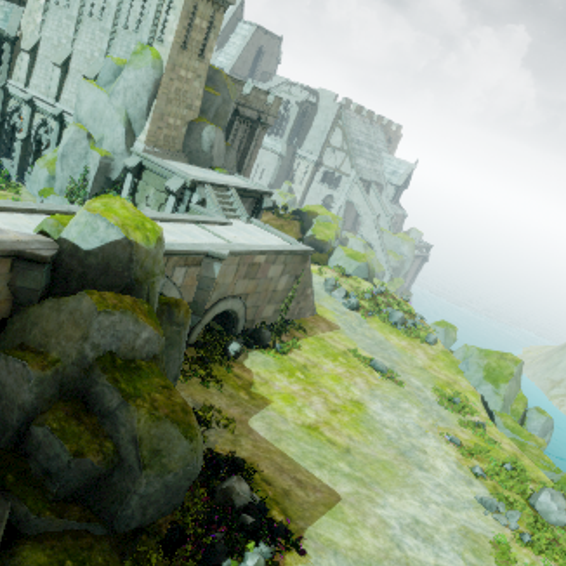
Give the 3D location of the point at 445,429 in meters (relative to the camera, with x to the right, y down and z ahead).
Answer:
(7.88, 7.51, 28.85)

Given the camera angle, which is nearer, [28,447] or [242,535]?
[28,447]

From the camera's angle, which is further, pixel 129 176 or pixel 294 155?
pixel 294 155

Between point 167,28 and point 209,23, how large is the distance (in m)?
2.69

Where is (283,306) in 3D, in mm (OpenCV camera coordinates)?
(-167, 1486, 32182)

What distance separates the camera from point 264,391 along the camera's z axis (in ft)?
80.5

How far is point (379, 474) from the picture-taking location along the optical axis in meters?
21.9

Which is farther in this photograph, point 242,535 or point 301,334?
point 301,334

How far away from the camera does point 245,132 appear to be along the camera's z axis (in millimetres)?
45120

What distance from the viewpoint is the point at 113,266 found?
16.5m

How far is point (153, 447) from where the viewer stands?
45.0 feet

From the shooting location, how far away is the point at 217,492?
51.5 feet

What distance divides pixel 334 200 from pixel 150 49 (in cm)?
4543

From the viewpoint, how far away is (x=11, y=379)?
557 inches

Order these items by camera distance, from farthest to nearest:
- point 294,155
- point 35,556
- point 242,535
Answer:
point 294,155 → point 242,535 → point 35,556

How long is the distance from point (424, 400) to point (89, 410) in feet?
71.3

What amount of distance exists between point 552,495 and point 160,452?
60.2 ft

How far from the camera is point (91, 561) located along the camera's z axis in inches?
495

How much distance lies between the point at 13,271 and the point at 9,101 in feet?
92.9

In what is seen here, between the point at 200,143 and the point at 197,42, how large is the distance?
17.7ft

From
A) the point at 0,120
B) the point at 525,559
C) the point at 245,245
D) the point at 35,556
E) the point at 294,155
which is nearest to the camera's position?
the point at 35,556

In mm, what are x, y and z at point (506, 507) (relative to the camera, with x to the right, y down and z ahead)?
(9000, 9397, 23692)

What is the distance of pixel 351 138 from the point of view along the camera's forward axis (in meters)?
75.6
